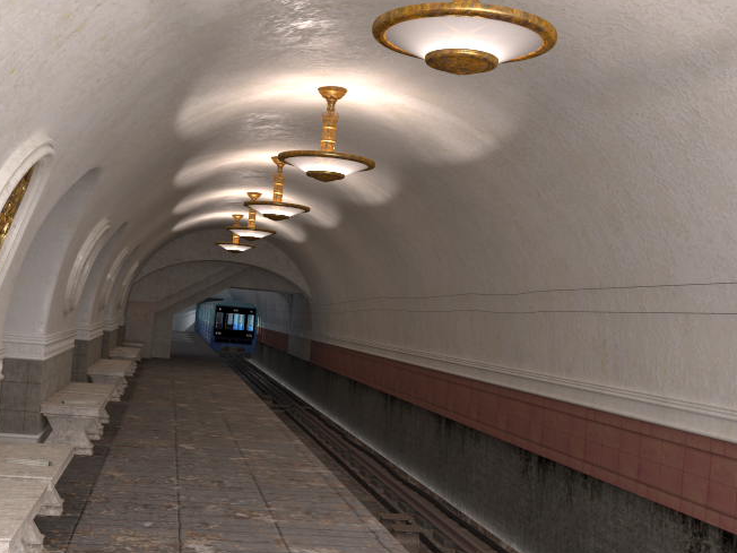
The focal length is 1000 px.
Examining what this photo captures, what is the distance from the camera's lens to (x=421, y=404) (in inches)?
669

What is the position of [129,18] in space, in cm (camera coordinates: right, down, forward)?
(-136, -147, 570)

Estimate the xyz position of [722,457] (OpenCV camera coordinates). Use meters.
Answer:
(2.75, 1.41, 7.88)

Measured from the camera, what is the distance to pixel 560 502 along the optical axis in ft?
36.5

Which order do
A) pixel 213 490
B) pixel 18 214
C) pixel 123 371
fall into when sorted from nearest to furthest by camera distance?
pixel 18 214, pixel 213 490, pixel 123 371

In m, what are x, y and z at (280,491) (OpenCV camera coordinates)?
(-0.82, 2.02, 9.36)

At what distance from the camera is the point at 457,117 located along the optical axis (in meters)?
10.1

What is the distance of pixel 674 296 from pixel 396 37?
4.16 metres

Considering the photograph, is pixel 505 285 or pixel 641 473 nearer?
pixel 641 473

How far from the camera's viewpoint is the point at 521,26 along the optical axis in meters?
5.23

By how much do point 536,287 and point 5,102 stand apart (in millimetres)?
7728

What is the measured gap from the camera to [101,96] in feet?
22.3

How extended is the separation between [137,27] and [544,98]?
12.4 feet

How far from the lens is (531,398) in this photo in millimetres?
11976

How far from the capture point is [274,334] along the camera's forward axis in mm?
41123

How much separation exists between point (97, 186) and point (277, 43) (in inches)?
103

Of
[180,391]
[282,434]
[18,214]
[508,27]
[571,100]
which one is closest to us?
[508,27]

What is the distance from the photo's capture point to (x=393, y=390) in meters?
19.0

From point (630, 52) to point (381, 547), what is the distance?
155 inches

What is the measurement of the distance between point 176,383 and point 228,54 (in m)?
13.9

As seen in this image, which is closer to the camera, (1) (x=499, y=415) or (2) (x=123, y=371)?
(1) (x=499, y=415)

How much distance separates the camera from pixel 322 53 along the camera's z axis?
8902 millimetres

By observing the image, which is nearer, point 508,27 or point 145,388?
point 508,27
